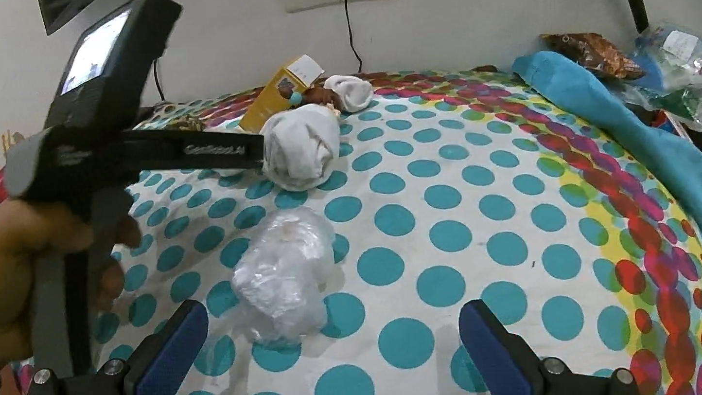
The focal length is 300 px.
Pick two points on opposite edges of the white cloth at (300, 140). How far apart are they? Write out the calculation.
Actual size ≈ 5.8 cm
Edges: (298, 108), (304, 190)
Size in pixels = sqrt((304 - 298)^2 + (190 - 108)^2) = 82 px
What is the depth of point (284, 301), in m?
0.115
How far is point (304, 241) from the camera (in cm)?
13.0
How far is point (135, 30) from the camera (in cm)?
9.5
